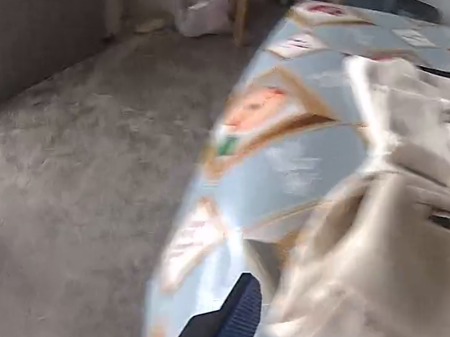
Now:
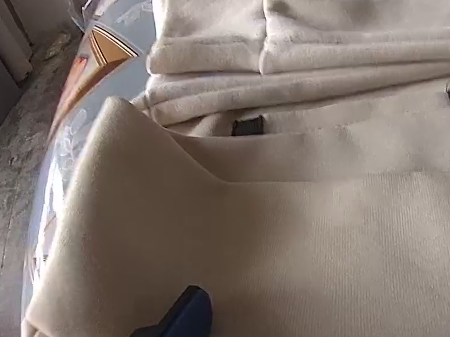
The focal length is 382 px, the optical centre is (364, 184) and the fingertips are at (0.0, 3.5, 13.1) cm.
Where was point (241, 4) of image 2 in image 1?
[439, 131]
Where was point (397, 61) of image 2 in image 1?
out of view
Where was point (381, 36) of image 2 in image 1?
out of view
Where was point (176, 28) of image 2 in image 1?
[397, 127]
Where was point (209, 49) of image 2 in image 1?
[430, 160]
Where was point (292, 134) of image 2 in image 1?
out of view
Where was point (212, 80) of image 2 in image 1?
[427, 181]
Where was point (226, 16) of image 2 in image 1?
[430, 136]
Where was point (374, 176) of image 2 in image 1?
out of view
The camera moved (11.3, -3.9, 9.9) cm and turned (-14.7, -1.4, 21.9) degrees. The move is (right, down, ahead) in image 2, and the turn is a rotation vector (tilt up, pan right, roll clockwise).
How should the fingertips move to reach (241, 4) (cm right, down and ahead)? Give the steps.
In image 1: (439, 131)
Lens distortion: too large to triangulate
Estimated depth ≈ 21.1 cm
Right of the camera ≈ -7.7 cm
Down from the camera ≈ -11.3 cm
Offset = (right, down, depth) − fingertips = (-7.7, -11.3, 21.1) − (0.0, 3.5, 13.1) = (-7.7, -14.8, 8.0) cm
Between the fingers? no
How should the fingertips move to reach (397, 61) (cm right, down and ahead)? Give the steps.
In image 1: out of view, so can't triangulate
Estimated depth ≈ 18.7 cm
Right of the camera ≈ 1.6 cm
Down from the camera ≈ -6.3 cm
Offset = (right, down, depth) − fingertips = (1.6, -6.3, 18.7) − (0.0, 3.5, 13.1) = (1.6, -9.8, 5.6) cm
Between the fingers? no
